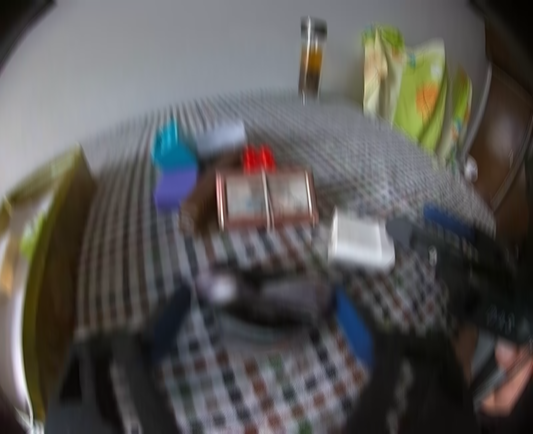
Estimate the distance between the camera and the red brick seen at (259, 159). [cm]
~18.4 cm.

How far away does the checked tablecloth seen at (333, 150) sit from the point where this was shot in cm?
~24.6 cm.

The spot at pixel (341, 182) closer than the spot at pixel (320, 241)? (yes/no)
No.

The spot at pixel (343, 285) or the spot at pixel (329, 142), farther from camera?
The spot at pixel (329, 142).

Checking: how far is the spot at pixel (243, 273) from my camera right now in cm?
~10.0 cm.

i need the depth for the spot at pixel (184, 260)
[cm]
~13.5 cm.

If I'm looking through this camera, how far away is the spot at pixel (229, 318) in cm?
~8.7 cm.

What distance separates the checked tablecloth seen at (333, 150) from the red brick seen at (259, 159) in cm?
~12.3 cm.

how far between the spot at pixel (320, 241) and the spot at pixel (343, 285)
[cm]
~5.4 cm.

